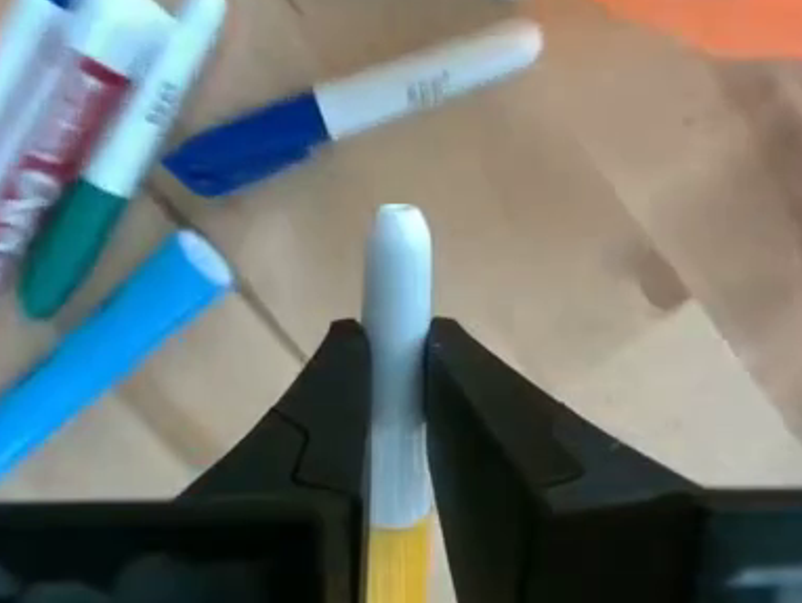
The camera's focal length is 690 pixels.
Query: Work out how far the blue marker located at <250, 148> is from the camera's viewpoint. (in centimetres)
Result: 15.5
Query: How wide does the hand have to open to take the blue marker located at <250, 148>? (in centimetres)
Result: 1.3
